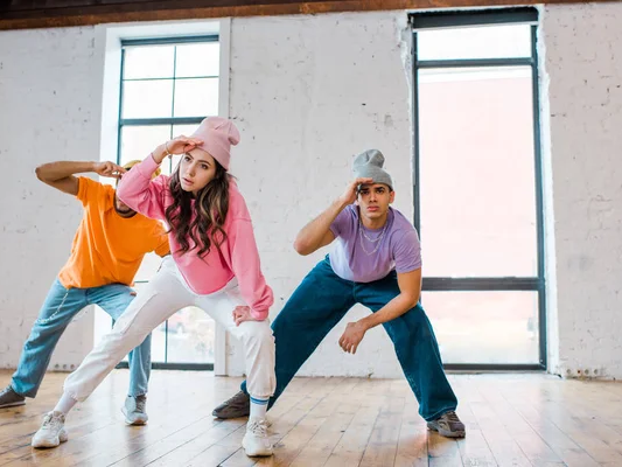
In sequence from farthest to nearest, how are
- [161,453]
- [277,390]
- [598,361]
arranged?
[598,361] → [277,390] → [161,453]

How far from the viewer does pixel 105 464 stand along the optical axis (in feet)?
7.07

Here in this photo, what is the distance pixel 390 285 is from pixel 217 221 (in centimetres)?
96

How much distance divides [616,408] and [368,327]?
1.75 metres

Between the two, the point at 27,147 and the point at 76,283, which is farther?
the point at 27,147

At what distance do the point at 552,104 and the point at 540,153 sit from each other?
42 centimetres

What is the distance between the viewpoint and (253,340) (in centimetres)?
230

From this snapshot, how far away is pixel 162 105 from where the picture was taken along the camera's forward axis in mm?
5454

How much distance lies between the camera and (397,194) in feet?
15.8

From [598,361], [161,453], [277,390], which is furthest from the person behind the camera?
[598,361]

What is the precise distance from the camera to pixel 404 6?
4976 mm

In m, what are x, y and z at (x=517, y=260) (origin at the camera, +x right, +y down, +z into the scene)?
(1.65, 0.22, 5.01)

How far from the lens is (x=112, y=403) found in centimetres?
345

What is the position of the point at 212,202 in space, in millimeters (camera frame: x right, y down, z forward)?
(-371, -117, 2379)

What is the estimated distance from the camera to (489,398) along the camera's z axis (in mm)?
3729

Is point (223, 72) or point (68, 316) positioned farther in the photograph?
point (223, 72)

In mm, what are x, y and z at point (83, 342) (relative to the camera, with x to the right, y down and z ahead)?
(-1808, 867, 4994)

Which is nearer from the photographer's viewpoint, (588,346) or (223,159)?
(223,159)

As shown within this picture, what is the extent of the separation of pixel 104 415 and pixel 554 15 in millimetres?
4262

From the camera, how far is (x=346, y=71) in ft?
16.3

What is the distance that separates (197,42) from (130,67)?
66 centimetres

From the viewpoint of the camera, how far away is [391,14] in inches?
196

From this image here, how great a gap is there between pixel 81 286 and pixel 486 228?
3.25m
